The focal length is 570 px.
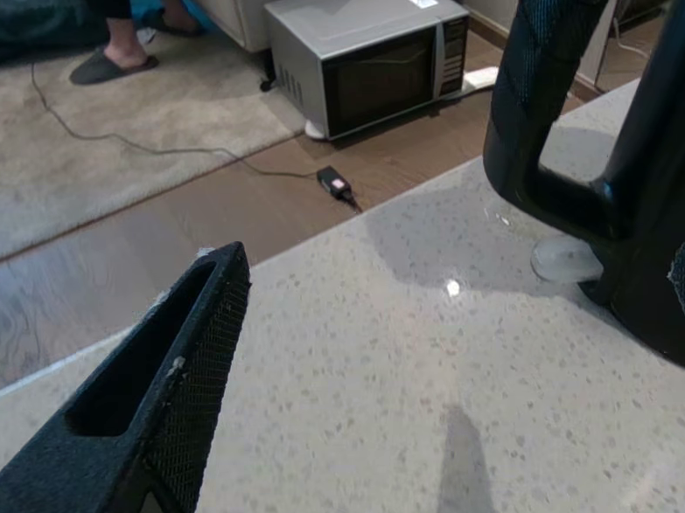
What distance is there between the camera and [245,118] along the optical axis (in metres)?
1.812

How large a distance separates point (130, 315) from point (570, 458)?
129.8 centimetres

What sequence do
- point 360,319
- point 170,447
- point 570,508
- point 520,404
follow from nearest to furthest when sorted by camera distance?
1. point 170,447
2. point 570,508
3. point 520,404
4. point 360,319

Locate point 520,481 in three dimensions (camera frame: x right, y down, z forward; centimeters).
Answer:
(6.8, 8.7, 20.5)

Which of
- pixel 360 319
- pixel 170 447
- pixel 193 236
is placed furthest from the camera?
pixel 193 236

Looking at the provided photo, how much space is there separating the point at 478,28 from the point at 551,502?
2070mm

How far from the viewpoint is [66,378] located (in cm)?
26.2

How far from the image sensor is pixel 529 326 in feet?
0.830

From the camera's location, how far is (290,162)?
5.464 feet

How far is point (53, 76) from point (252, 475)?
2.180 metres

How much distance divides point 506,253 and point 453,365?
7.4 cm

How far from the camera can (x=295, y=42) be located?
5.209 ft

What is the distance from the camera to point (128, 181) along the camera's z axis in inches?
66.06

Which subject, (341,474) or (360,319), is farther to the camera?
(360,319)

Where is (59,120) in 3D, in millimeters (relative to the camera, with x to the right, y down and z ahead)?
(-871, -422, 1900)

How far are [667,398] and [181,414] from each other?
0.691 feet

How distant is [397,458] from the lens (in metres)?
0.218

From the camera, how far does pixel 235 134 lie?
176.5cm

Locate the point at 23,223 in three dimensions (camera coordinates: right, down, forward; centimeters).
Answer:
(-83.5, -8.4, 160.9)

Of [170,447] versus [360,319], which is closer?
[170,447]

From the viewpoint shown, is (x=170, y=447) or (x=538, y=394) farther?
(x=538, y=394)

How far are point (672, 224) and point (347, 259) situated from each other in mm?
152

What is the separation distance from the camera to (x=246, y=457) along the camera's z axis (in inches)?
8.86
